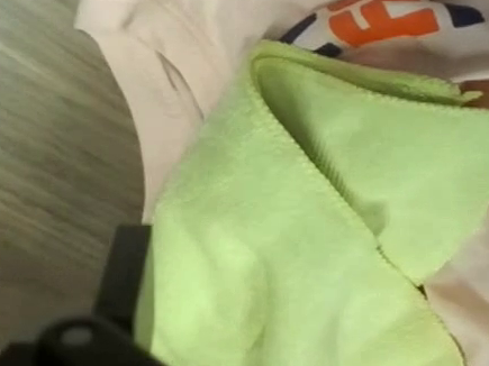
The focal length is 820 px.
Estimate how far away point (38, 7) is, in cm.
33.5
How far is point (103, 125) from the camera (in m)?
0.356
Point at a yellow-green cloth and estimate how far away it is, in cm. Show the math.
Location: (334, 184)
Edges: (153, 218), (440, 267)
Apparent size = sqrt((440 - 153)**2 + (267 - 218)**2) = 291 px
Physical size ~ 11.3 cm
Distance = focal length * physical size / apparent size = 820 * 11.3 / 291 = 31.8 cm
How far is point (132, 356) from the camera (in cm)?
11.1
